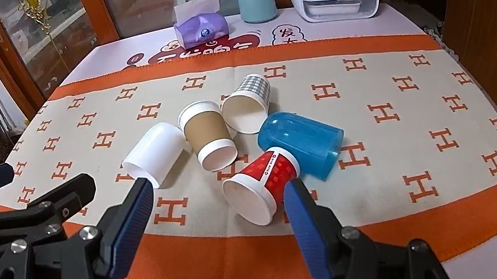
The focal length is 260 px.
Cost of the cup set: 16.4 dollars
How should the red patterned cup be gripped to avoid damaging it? Gently, without crushing its sides
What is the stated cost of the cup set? The stated cost of the cup set is 16.4 dollars.
What's the grasp width for the brown paper cup seen at [207, 135]? Answer in a sentence. The breadth of the brown paper cup seen at [207, 135] is about 57 millimeters.
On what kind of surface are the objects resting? They are resting on a table covered with a cream and orange patterned cloth.
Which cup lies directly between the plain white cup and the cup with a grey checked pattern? The brown paper cup
